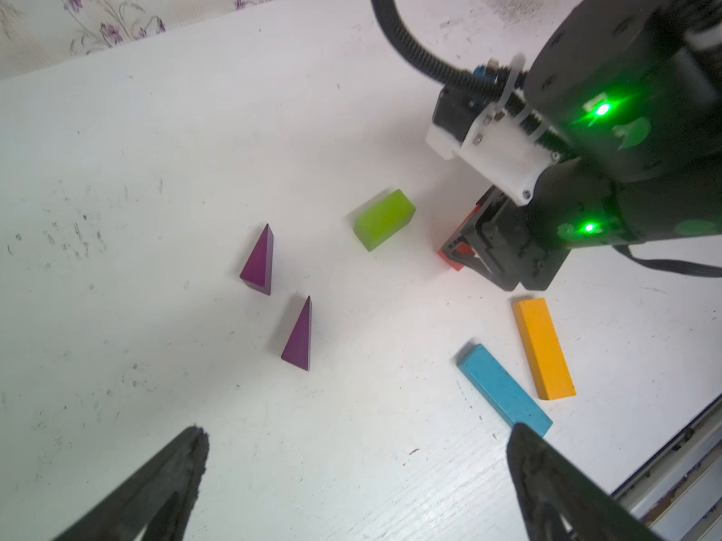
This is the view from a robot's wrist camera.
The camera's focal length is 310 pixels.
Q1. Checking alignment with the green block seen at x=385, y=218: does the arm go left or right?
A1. Right.

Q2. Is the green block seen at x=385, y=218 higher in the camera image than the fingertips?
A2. Yes.

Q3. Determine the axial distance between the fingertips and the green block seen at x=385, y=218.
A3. About 24.3 cm.

